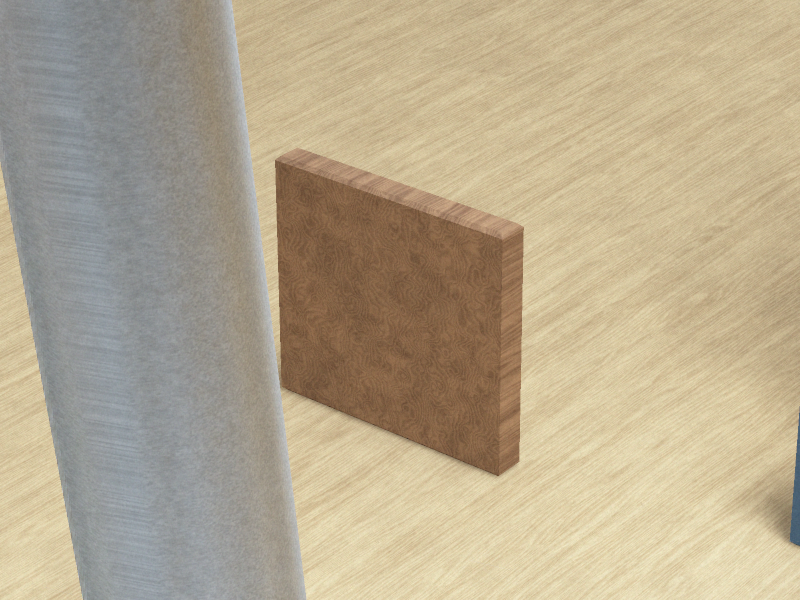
<question>Would point column 160, row 509 be more than 40 centimetres from the camera in this shot? Write 1 for yes and 0 for no.</question>
<answer>1</answer>
<question>depth from camera for point column 431, row 47
No need to be exact. Say it as you would aloud.</question>
<answer>three hundred forty-one centimetres</answer>
<question>Distance of point column 657, row 125 from camera < 800 centimetres? Write 1 for yes and 0 for no.</question>
<answer>1</answer>
